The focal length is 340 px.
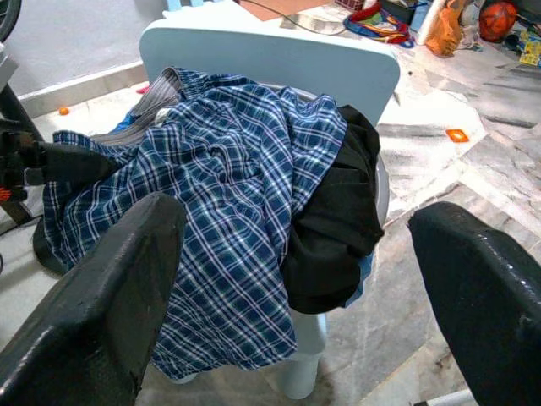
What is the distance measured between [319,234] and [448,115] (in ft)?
4.419

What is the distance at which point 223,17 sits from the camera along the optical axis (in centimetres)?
124.8

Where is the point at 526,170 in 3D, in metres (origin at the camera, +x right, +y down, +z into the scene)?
(0.908, -0.107, 1.212)

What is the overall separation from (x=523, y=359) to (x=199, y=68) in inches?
19.75

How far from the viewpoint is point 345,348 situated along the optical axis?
81.4 centimetres

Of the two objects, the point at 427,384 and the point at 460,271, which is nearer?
the point at 460,271

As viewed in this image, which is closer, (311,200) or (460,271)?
(460,271)

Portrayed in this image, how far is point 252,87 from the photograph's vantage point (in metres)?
0.373

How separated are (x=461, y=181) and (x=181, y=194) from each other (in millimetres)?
1131

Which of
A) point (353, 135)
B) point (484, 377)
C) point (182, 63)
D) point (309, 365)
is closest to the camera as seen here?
point (484, 377)

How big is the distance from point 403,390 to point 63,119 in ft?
4.505

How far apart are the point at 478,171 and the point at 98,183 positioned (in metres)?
1.255

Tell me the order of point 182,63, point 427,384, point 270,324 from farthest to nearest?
point 427,384 > point 182,63 > point 270,324

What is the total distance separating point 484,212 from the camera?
1087 millimetres

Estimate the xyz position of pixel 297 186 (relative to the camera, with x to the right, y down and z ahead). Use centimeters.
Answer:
(2.3, -1.2, 29.3)

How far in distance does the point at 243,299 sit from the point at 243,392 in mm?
614

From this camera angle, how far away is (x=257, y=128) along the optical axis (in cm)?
34.9

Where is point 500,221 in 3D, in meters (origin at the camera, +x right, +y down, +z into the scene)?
(0.720, 0.064, 1.070)

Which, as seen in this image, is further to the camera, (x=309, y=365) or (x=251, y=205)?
(x=309, y=365)

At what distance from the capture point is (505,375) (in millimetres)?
66

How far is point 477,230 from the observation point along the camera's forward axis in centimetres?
7.7

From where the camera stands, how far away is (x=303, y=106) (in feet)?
1.188

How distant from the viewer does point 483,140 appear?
1.292m
